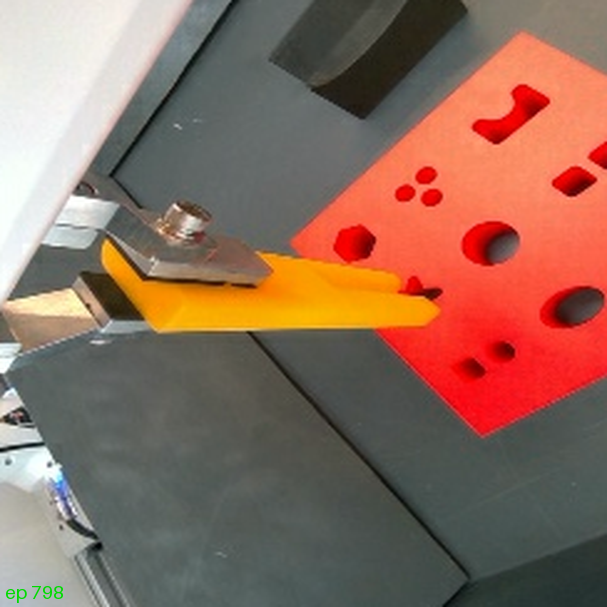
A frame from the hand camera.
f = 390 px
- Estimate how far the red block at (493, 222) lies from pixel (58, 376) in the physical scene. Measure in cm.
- 38 cm
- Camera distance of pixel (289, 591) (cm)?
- 35 cm
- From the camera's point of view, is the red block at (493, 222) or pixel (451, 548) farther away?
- pixel (451, 548)
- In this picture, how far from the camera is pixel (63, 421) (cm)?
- 42 cm
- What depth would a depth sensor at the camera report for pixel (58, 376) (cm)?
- 44 cm
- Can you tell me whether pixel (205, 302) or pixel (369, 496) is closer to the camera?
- pixel (205, 302)
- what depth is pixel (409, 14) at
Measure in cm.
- 35 cm
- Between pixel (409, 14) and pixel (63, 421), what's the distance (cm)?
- 47 cm
